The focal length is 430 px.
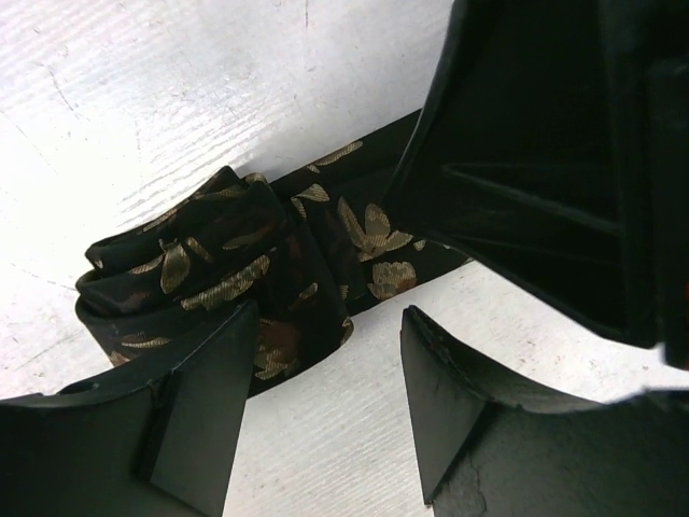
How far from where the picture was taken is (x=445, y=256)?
181 mm

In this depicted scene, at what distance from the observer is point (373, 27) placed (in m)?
0.164

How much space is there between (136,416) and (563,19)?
0.286ft

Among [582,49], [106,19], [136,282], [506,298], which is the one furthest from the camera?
[506,298]

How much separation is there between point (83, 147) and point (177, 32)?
0.055 metres

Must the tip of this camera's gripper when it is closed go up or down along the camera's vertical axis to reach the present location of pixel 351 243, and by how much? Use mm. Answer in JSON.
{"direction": "up", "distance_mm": 25}

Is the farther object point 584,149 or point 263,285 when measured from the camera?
point 263,285

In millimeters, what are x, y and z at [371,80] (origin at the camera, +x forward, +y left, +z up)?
(169, -12, 73)

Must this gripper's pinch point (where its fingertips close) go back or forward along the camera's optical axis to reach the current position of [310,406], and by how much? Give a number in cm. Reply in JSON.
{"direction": "forward", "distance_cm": 4.7}

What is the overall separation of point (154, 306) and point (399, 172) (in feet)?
0.282

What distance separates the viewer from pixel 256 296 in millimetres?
142

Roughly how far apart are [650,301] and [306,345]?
0.113m

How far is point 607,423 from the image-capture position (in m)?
0.038

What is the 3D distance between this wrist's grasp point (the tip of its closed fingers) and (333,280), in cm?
1.3

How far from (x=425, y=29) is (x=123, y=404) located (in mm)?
168

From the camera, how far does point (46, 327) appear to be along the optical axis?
0.559 ft

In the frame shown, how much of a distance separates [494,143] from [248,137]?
0.109m

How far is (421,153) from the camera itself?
0.107 m

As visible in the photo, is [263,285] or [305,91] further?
[305,91]

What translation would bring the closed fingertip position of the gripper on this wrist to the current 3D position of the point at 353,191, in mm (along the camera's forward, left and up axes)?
(16, -9, 45)

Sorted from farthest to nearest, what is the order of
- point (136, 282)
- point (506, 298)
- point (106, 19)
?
1. point (506, 298)
2. point (106, 19)
3. point (136, 282)

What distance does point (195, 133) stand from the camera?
16.3cm

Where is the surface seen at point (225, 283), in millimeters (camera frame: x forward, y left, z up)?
(136, 38, -7)

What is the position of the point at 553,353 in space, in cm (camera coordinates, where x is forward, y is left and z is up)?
(21.0, -10.6, -4.5)

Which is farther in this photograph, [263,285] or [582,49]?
[263,285]

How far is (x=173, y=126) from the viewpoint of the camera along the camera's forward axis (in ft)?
0.529

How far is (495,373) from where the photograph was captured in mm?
85
